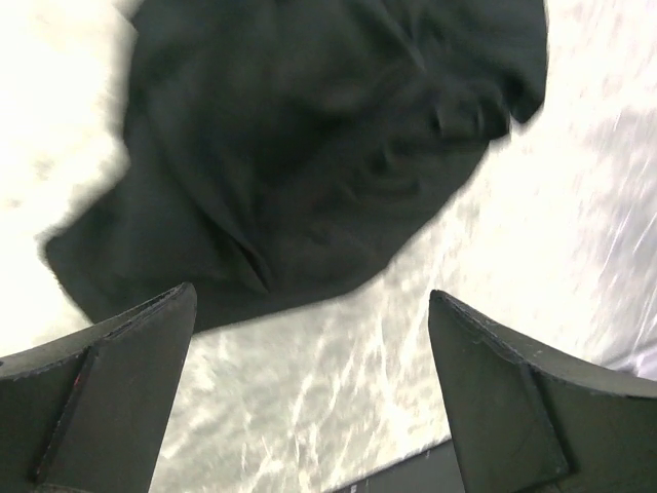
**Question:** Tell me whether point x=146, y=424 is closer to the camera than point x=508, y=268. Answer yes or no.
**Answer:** Yes.

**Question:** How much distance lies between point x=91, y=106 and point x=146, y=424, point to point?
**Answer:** 6.2 inches.

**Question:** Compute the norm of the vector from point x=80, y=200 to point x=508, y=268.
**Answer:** 12.9 inches.

